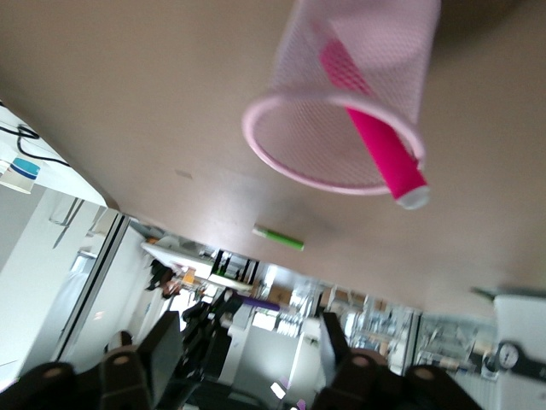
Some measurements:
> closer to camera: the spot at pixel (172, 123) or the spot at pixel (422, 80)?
The spot at pixel (422, 80).
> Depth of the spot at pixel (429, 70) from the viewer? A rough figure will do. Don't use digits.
Twenty-two centimetres.
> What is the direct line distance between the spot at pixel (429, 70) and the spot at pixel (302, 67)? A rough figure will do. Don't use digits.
Twelve centimetres.
